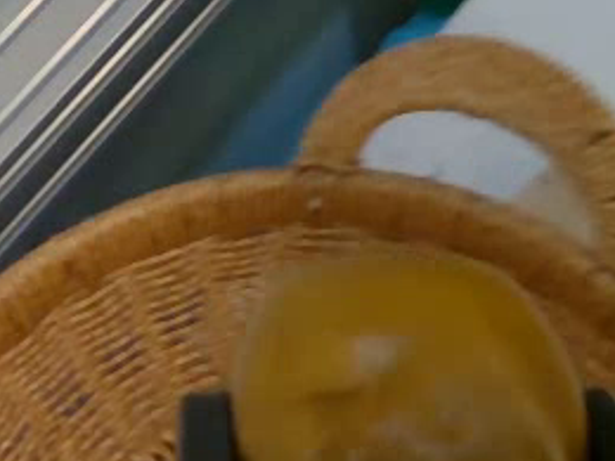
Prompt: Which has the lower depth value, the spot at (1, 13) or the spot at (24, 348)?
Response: the spot at (24, 348)

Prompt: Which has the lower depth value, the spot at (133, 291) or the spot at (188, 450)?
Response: the spot at (188, 450)

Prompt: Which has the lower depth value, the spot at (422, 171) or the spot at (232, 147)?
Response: the spot at (422, 171)

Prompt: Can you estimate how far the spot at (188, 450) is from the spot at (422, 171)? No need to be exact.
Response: approximately 37 cm

